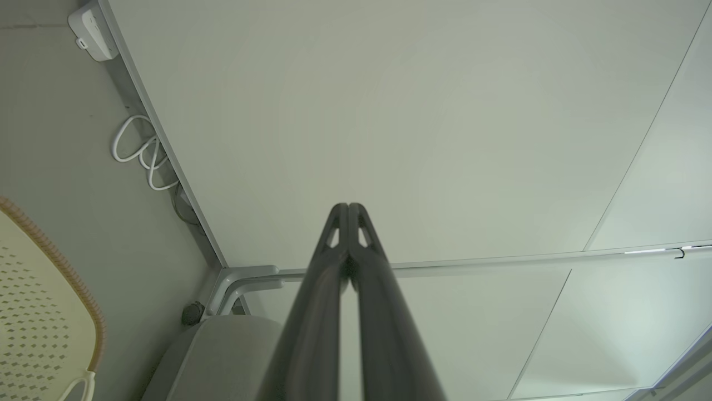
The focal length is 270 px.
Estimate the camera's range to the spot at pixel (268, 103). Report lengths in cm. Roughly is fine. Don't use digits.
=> Sixty centimetres.
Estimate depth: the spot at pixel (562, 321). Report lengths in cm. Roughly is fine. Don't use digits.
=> One hundred four centimetres.
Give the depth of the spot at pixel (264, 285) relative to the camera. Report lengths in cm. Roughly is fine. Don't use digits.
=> Ninety-five centimetres.
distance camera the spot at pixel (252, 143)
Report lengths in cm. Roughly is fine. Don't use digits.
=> Sixty-five centimetres.
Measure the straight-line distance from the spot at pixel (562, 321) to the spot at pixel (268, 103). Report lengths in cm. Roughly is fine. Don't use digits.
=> One hundred thirty centimetres.
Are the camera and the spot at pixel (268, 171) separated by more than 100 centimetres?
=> No.
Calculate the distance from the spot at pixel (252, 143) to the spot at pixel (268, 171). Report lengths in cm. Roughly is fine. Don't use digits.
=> Eight centimetres.
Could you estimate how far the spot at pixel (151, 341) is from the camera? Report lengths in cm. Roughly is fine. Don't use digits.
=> Sixty-four centimetres.
